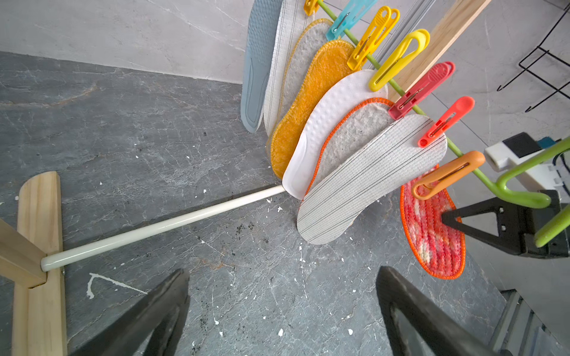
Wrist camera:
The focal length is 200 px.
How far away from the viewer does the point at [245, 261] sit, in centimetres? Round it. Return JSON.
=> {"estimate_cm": 29}
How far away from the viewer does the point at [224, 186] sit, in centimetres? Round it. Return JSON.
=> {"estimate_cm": 35}
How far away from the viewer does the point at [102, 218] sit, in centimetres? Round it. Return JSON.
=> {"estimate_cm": 25}
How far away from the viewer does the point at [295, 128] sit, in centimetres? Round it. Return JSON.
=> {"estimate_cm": 29}
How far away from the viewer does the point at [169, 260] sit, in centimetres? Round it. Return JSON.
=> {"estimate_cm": 26}
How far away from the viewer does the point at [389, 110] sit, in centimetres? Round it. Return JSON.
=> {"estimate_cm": 20}
